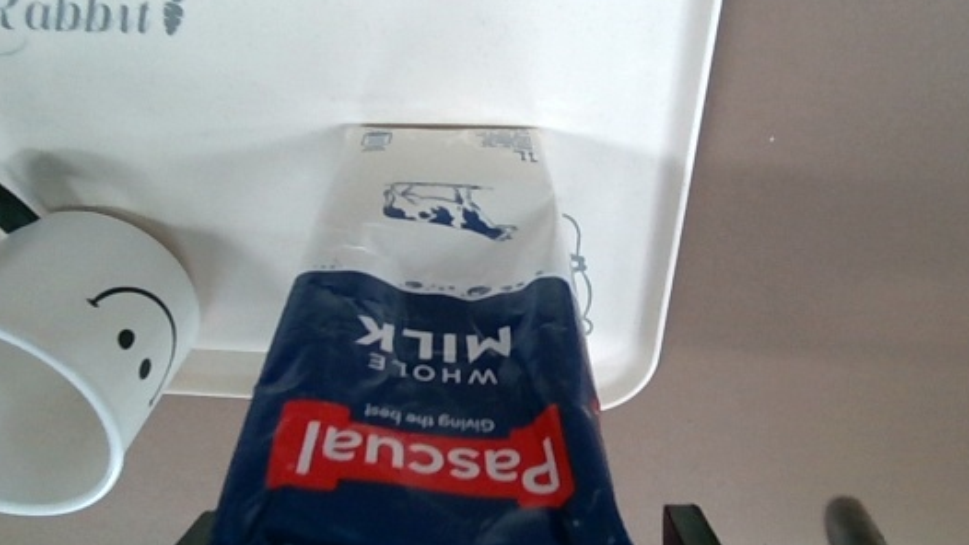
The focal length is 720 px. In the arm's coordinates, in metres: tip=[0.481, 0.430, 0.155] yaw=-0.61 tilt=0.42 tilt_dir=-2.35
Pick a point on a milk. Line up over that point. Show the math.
Milk: pixel (431, 422)
Where the gripper would land: (497, 213)
Gap right in the image ≈ -0.002 m
Gap up in the image ≈ 0.036 m, ignoring height (the point only appears below the landing spot because of the viewpoint)
Image right, in the arm's axes = (cos(yaw), sin(yaw)) = (cos(-0.61), sin(-0.61)) = (0.820, -0.573)
Image up, in the arm's axes = (-sin(yaw), cos(yaw)) = (0.573, 0.820)
Move = gap right × image right + gap up × image up = -0.002 × (0.820, -0.573) + 0.036 × (0.573, 0.820) = (0.019, 0.031) m
Goal = tip + move = (0.481, 0.430) + (0.019, 0.031) = (0.500, 0.461) m
Distance to move = √(0.019² + 0.031²) = 0.036 m
Already lined up (within 0.02 m)? 0.036 ≥ 0.02, so no
